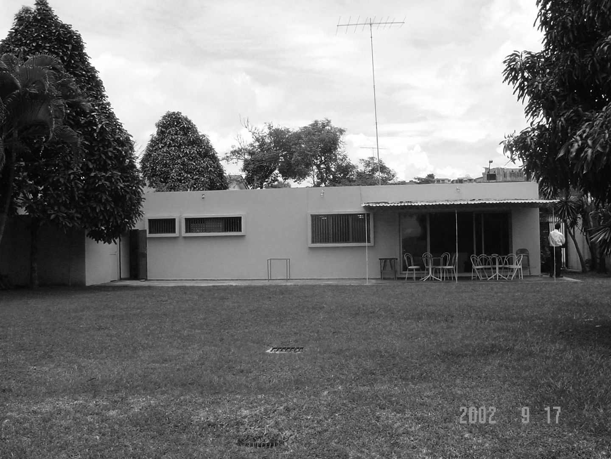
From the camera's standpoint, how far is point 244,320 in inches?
399

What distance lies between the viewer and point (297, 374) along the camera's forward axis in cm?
619

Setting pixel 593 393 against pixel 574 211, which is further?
pixel 574 211

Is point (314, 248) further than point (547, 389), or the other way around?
point (314, 248)

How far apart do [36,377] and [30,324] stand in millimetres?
4106

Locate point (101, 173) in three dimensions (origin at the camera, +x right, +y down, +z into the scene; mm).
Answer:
(-5371, -1481, 15562)

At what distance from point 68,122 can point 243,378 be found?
1184 cm

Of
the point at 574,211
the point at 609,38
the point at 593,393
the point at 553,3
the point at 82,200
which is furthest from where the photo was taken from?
the point at 82,200

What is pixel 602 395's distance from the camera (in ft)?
16.8

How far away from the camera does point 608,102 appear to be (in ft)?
22.7

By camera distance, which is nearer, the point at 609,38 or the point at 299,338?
the point at 609,38

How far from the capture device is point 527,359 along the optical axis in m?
6.61

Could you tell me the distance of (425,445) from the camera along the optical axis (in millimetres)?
4195

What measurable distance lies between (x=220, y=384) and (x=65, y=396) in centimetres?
145

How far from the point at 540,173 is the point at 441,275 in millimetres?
10120

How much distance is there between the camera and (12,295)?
1531 centimetres

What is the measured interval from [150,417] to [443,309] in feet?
23.1

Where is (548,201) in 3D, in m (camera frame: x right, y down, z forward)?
(6.66, -0.77, 16.20)

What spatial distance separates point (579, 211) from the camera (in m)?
15.9

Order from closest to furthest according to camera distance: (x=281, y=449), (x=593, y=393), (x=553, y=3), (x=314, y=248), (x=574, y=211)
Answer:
1. (x=281, y=449)
2. (x=593, y=393)
3. (x=553, y=3)
4. (x=574, y=211)
5. (x=314, y=248)

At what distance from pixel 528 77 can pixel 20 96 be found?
37.2 feet

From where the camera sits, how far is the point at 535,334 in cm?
816

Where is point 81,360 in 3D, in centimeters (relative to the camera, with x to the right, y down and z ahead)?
(-272, 158, 717)
